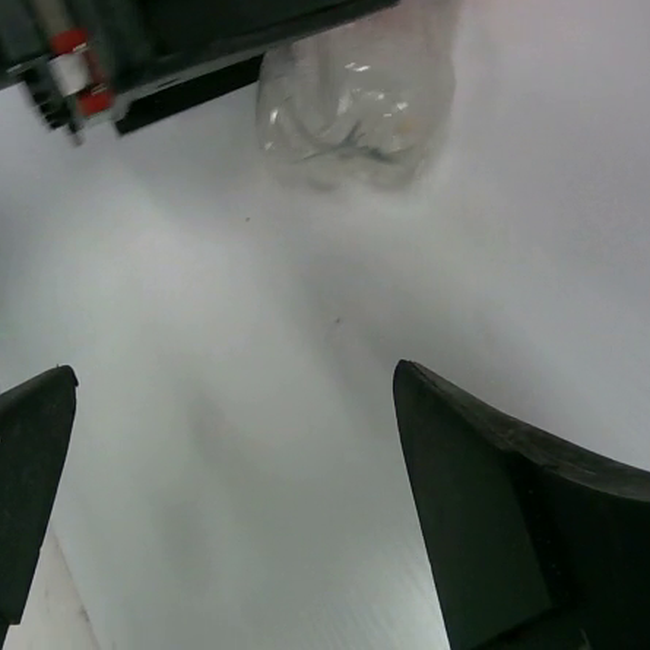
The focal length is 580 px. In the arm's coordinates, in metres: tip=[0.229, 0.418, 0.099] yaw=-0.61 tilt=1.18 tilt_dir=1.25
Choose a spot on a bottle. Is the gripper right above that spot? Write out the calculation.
Bottle: at (357, 95)
Spot straight below the gripper: (353, 390)
Error right in the picture ≈ 0.010 m
Error up in the picture ≈ 0.110 m
Picture right, in the arm's axes = (cos(yaw), sin(yaw)) = (cos(-0.61), sin(-0.61)) = (0.820, -0.573)
Picture up, in the arm's axes = (-sin(yaw), cos(yaw)) = (0.573, 0.820)
Move = error right × picture right + error up × picture up = 0.010 × (0.820, -0.573) + 0.110 × (0.573, 0.820) = (0.071, 0.084) m
Goal = tip + move = (0.229, 0.418) + (0.071, 0.084) = (0.300, 0.502) m
Length of the move = √(0.071² + 0.084²) = 0.110 m
Lined up (within 0.02 m)? 0.110 ≥ 0.02, so no
